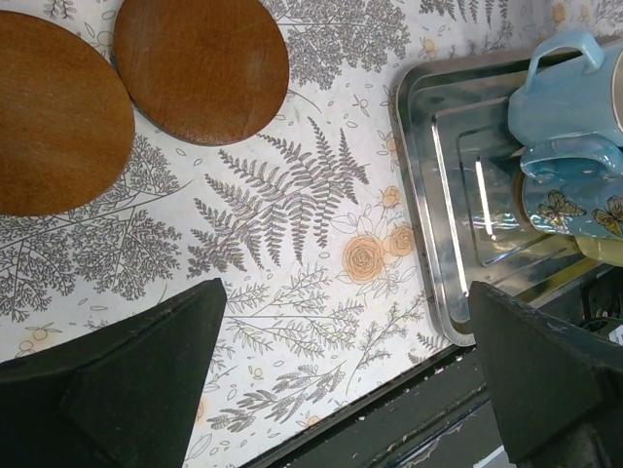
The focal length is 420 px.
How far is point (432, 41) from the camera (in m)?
0.36
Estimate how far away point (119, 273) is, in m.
0.26
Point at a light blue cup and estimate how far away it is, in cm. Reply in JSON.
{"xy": [579, 97], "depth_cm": 32.7}
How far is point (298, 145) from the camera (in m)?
0.31
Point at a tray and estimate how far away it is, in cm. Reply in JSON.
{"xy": [481, 248], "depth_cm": 40.8}
